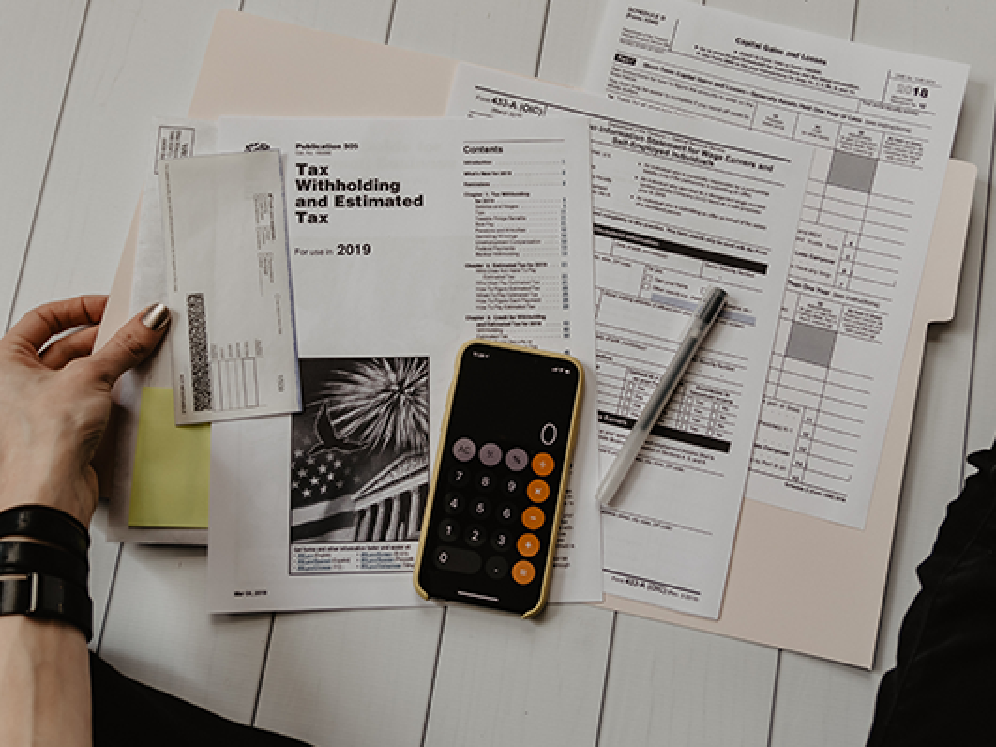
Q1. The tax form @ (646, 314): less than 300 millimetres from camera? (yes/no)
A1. no

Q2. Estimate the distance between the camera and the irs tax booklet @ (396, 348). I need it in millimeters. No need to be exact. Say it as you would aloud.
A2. five hundred seventy-eight millimetres

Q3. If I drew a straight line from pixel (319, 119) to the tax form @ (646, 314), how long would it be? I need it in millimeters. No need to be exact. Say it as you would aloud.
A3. two hundred eighteen millimetres

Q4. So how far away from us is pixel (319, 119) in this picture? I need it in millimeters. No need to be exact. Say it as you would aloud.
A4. five hundred ninety-two millimetres

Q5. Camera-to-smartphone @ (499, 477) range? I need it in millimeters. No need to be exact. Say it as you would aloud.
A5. five hundred seventy millimetres

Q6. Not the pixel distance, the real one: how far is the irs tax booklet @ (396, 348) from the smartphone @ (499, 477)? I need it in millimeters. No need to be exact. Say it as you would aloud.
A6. ninety-three millimetres

